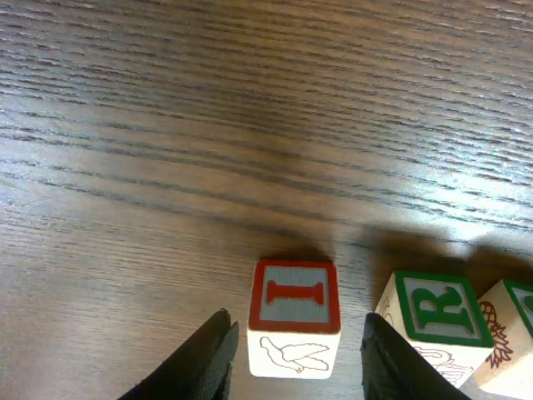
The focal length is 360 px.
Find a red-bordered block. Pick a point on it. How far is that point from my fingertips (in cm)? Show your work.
Where the fingertips would meet: at (294, 331), depth ≈ 9.5 cm
Red-bordered block: at (294, 289), depth ≈ 12.2 cm
Ahead = object depth − fingertip depth = 12.2 − 9.5 = 2.7 cm
Right of the fingertips ≈ 0.0 cm
Down from the fingertips ≈ -0.4 cm
Straight-line distance = √(ahead² + right² + down²) = √(2.7² + 0.0² + (-0.4)²) = 2.7 cm
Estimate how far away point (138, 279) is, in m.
0.144
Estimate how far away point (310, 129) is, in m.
0.101
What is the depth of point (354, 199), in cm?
11.5
